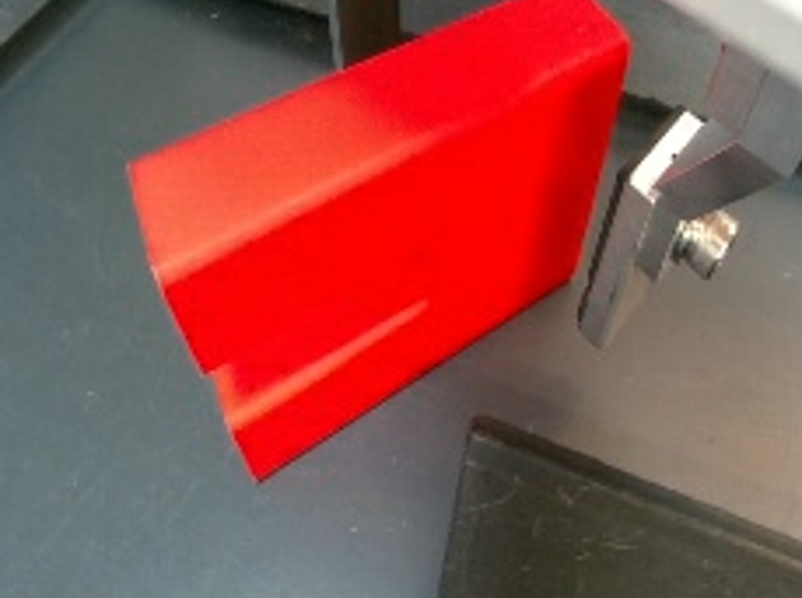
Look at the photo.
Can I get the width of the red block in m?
0.066
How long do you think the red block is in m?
0.097
